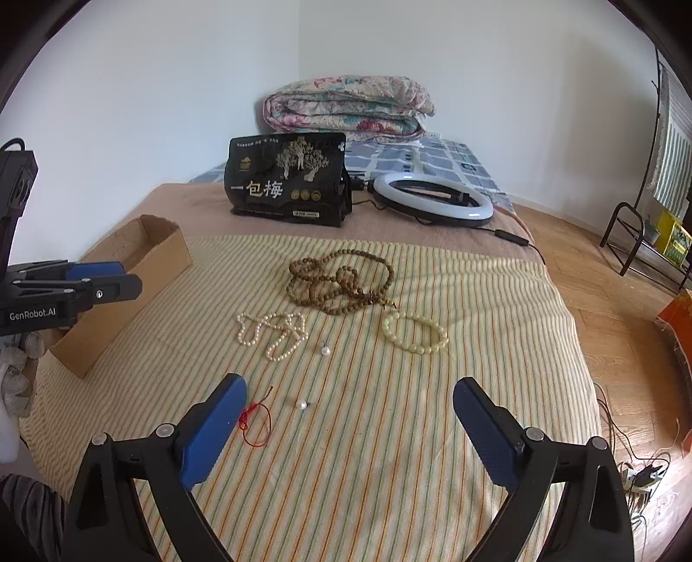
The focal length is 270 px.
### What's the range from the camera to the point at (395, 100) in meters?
0.83 m.

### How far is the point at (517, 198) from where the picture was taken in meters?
1.40 m.

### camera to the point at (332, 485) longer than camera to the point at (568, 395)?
No.

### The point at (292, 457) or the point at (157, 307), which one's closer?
The point at (292, 457).

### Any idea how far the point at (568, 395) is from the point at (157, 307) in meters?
0.50 m.

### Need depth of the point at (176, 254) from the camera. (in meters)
0.31 m.

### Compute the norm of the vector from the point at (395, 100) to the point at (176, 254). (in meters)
0.99 m.

